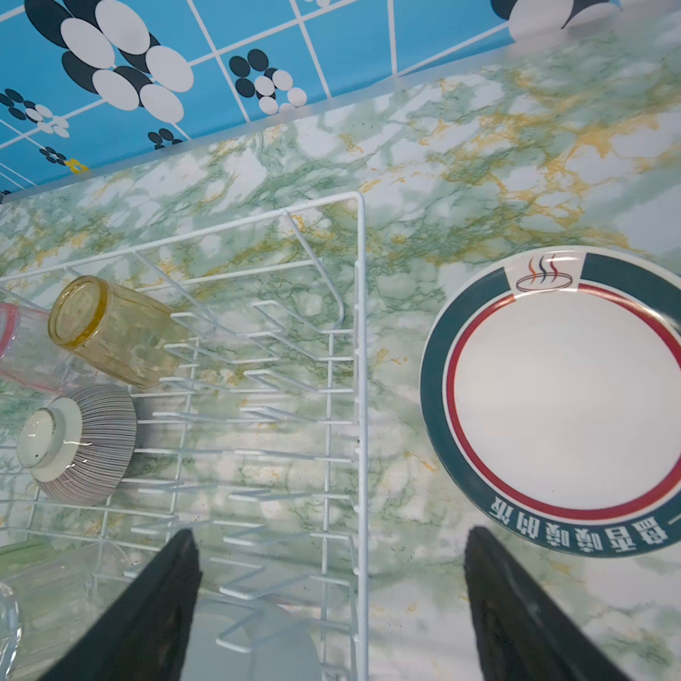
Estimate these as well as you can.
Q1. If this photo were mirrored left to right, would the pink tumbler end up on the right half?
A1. yes

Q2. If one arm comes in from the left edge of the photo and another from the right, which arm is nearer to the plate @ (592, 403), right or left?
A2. right

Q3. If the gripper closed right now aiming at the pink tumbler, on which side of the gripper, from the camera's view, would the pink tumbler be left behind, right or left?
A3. left

